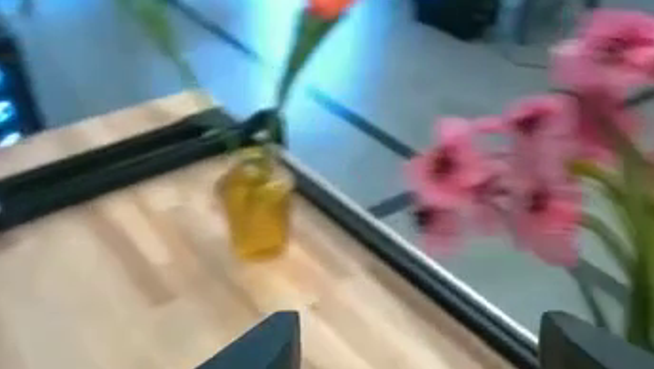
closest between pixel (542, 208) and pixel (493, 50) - Pixel (542, 208)
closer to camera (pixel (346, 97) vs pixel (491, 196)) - Pixel (491, 196)
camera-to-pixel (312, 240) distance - 0.66 m
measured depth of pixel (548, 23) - 3.39 m
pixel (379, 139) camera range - 2.46 m
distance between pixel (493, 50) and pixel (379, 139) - 1.12 m
